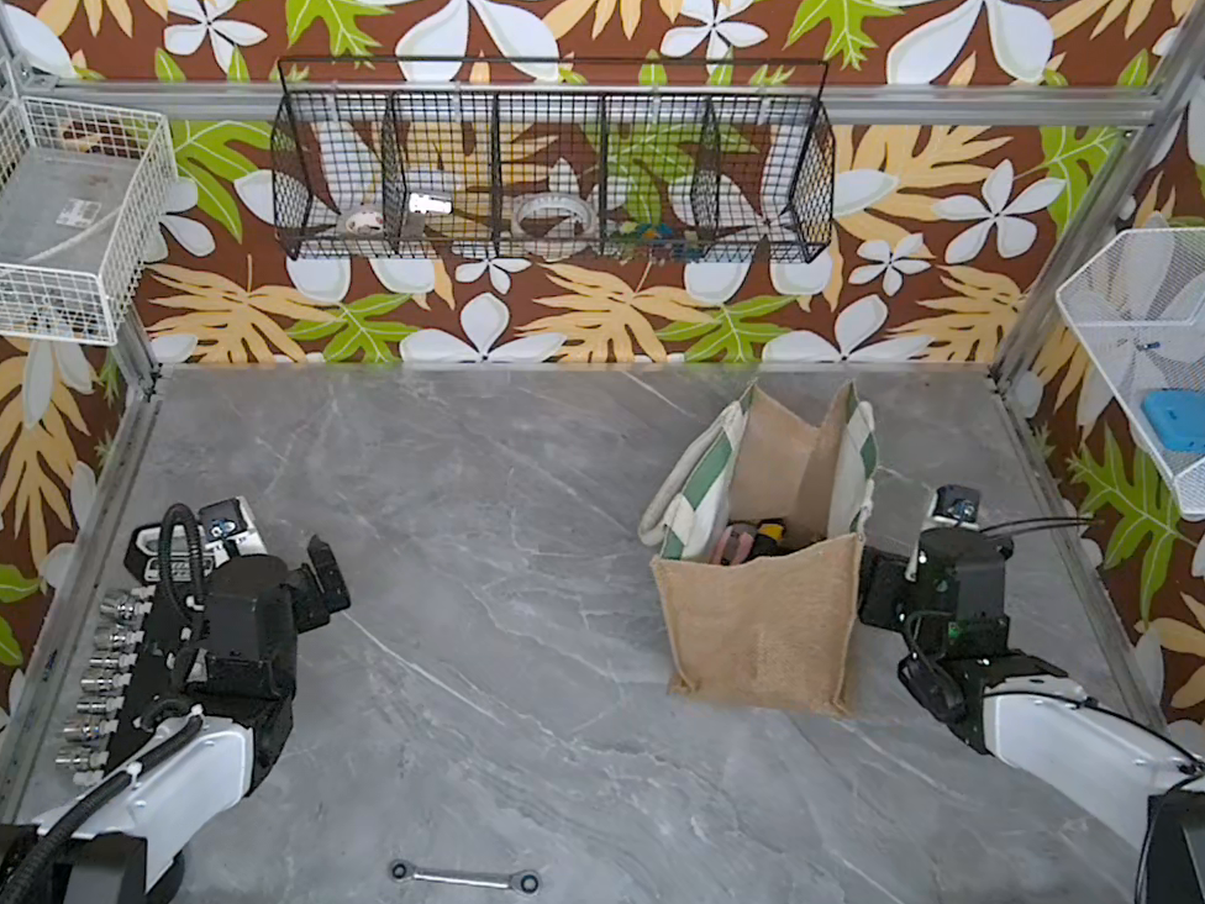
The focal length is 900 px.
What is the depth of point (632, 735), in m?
0.913
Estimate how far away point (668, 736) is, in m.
0.909
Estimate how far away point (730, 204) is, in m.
1.017
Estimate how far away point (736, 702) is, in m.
0.915
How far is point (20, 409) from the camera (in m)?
0.980
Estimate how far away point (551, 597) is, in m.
1.005
